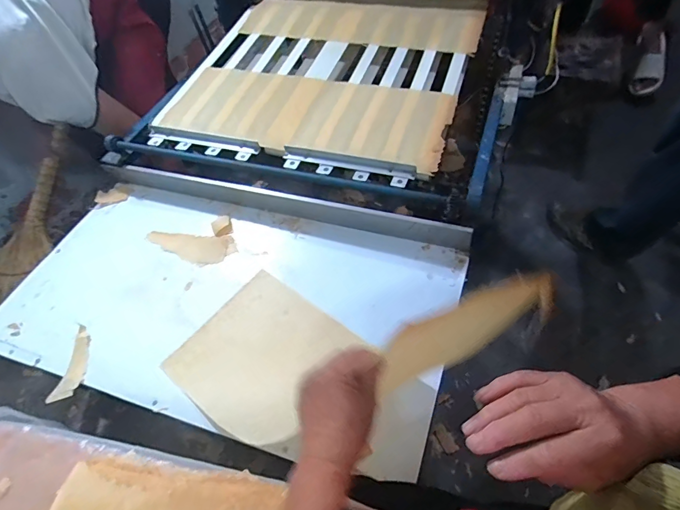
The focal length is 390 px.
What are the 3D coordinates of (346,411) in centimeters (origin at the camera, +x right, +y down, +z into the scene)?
(0.7, 12.5, 31.6)

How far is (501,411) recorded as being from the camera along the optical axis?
0.872 ft

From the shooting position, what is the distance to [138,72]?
1166 millimetres

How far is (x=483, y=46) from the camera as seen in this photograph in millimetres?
1020

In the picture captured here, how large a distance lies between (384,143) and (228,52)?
600mm

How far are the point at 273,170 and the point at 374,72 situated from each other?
41.0 cm

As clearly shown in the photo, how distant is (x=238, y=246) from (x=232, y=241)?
25 millimetres

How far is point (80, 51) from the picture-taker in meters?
1.006

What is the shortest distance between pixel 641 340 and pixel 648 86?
1.138 m

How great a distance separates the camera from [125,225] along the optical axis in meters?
0.988

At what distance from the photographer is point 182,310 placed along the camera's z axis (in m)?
0.815

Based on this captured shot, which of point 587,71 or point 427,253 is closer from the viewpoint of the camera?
point 427,253

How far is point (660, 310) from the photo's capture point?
3.317ft

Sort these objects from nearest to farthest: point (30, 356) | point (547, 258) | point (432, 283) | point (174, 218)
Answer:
1. point (432, 283)
2. point (30, 356)
3. point (174, 218)
4. point (547, 258)

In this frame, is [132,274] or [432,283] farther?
[132,274]

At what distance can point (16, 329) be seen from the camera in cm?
86.5

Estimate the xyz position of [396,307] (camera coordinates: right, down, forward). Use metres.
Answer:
(0.115, 0.103, 0.765)

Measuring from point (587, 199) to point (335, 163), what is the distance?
39.32 inches

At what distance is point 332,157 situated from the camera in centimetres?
83.3

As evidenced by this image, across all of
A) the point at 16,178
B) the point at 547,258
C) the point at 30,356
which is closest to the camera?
the point at 30,356

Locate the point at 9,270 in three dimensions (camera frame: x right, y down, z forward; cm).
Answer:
(-90.0, 4.1, 117.4)

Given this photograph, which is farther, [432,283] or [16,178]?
[16,178]

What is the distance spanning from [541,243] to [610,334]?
335 mm
